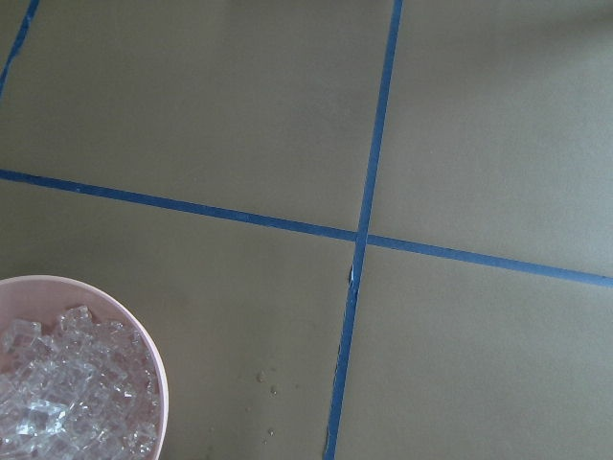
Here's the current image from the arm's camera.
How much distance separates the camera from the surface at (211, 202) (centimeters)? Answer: around 44.8 cm
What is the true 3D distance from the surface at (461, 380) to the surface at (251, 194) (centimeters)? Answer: around 27.2 cm
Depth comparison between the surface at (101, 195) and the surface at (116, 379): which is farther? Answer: the surface at (101, 195)
